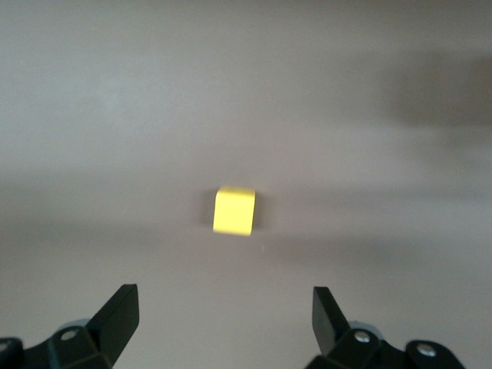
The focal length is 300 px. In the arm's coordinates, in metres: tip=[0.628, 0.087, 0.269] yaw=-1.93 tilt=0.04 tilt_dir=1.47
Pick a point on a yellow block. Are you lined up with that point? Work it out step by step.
Yellow block: pixel (234, 211)
Spot straight below the gripper: (244, 210)
Offset right in the picture: about -0.013 m
Offset up in the picture: about -0.002 m
Picture right, in the arm's axes = (cos(yaw), sin(yaw)) = (cos(-1.93), sin(-1.93)) = (-0.352, -0.936)
Picture up, in the arm's axes = (-sin(yaw), cos(yaw)) = (0.936, -0.352)
Move = offset right * picture right + offset up * picture up = -0.013 * (-0.352, -0.936) + (-0.002) * (0.936, -0.352) = (0.003, 0.013) m
Target = tip + move = (0.628, 0.087) + (0.003, 0.013) = (0.631, 0.100) m
Length of the move = sqrt(0.003^2 + 0.013^2) = 0.013 m
Lined up (within 0.02 m)? 0.013 < 0.02, so yes
